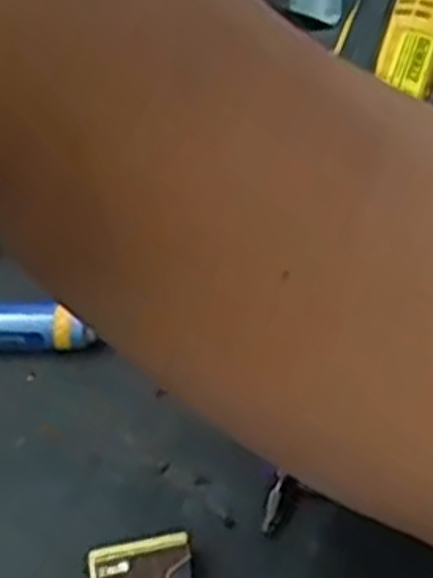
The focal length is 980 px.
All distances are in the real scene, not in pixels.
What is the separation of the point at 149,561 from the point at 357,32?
219 mm

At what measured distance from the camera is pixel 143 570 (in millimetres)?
325

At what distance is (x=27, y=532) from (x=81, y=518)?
0.062 feet

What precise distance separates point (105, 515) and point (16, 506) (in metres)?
0.03

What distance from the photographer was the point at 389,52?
14.88 inches

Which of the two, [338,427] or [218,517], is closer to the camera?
[338,427]

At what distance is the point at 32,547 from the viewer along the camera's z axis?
1.137 feet

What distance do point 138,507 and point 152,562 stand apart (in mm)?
30

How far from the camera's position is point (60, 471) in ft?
1.21

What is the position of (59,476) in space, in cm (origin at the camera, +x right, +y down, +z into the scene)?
(-5.8, 6.9, 36.8)

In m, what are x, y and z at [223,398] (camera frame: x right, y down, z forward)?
(0.002, 0.028, 0.247)

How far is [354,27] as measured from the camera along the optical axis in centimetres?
39.0

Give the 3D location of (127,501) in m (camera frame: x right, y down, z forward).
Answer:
(-0.032, 0.076, 0.356)

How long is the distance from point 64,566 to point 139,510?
0.105ft

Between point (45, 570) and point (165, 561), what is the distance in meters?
0.04

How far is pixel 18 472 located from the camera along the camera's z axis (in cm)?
37.1

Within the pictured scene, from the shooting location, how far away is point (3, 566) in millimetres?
342

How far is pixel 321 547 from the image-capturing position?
1.114ft

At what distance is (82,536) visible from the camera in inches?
13.68
